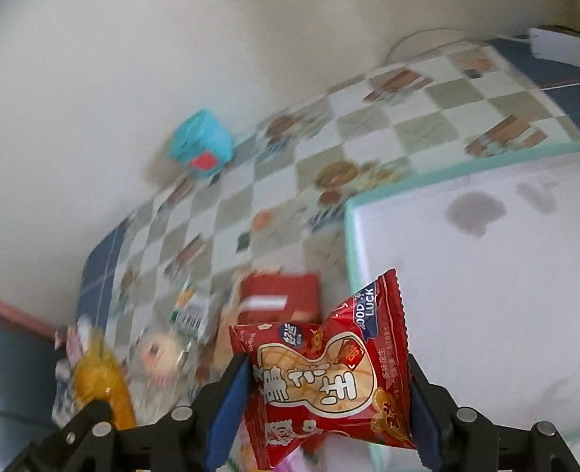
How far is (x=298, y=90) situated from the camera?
0.445 m

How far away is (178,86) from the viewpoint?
0.418 metres

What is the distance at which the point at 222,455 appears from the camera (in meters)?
0.065

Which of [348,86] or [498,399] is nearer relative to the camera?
[498,399]

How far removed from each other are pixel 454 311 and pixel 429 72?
0.346m

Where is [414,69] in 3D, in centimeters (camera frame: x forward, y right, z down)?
(35.7, 17.5, -26.1)

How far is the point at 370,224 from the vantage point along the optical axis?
0.875 ft

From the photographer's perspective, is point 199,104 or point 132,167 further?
point 132,167

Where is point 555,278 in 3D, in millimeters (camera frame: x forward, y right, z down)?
(153, 205, 23)

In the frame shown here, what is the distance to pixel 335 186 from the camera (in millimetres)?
318

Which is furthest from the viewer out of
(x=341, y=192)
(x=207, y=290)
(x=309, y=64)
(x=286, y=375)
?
(x=309, y=64)

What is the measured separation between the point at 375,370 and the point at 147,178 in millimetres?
611

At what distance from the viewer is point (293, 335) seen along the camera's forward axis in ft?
0.346

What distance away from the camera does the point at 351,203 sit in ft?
0.857

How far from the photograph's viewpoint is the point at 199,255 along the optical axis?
1.283ft

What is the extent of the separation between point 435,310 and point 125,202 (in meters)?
0.663

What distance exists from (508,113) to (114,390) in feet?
1.483

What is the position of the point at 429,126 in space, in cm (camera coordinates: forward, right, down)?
(29.3, 15.6, -13.5)

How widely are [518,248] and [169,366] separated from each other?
36.9 centimetres

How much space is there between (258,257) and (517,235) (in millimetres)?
265

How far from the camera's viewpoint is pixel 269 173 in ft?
1.295

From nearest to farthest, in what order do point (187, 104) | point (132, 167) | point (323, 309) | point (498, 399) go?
point (498, 399) < point (323, 309) < point (187, 104) < point (132, 167)

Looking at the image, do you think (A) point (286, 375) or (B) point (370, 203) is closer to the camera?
(A) point (286, 375)
